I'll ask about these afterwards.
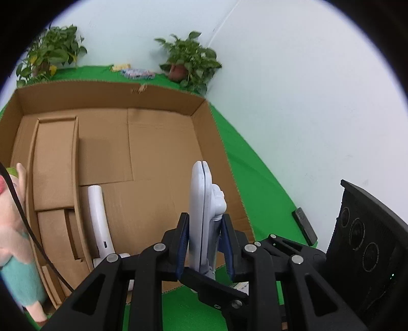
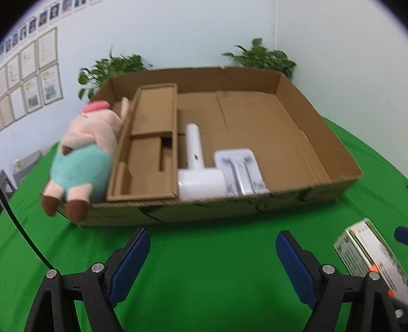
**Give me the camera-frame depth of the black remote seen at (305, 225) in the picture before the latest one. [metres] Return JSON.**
{"value_m": 0.492}

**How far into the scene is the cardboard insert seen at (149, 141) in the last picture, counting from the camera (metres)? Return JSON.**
{"value_m": 0.270}

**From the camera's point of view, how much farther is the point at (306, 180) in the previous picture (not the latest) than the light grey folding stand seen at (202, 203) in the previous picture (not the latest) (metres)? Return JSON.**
{"value_m": 0.451}

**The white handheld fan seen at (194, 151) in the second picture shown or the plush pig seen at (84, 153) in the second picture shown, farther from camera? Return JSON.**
{"value": "white handheld fan"}

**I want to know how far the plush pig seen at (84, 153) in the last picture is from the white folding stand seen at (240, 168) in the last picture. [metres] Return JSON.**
{"value_m": 0.210}

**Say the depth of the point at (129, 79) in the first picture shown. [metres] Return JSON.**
{"value_m": 0.675}

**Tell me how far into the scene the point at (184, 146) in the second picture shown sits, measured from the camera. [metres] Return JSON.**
{"value_m": 0.311}

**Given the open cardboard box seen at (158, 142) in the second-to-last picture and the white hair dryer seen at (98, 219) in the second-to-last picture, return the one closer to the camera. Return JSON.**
{"value": "white hair dryer"}

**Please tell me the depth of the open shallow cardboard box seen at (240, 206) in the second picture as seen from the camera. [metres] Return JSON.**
{"value_m": 0.201}

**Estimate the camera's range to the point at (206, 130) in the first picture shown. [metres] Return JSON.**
{"value_m": 0.355}

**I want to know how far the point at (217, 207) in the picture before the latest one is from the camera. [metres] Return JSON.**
{"value_m": 0.103}

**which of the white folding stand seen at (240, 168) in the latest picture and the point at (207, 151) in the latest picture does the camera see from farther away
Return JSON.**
{"value": "point at (207, 151) in the latest picture"}

